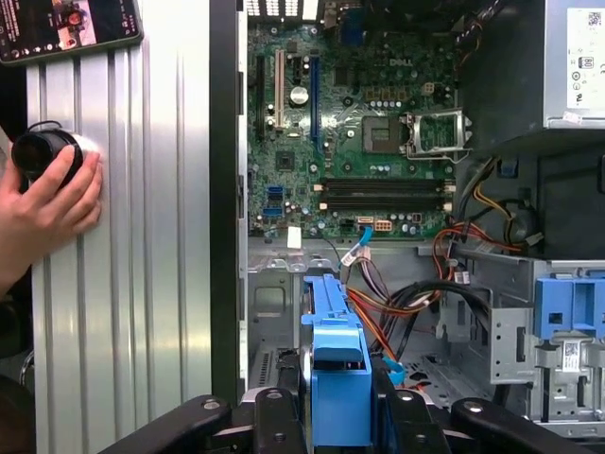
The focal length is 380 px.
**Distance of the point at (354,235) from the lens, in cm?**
Somewhere near 43.3 cm.

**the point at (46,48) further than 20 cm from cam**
yep

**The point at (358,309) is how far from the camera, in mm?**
Roughly 385 mm.

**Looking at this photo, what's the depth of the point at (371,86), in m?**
It's roughly 0.429 m from the lens.

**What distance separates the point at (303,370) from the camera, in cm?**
Depth: 13.9 cm.

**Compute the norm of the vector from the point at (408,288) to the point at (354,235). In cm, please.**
They're about 8.5 cm apart.

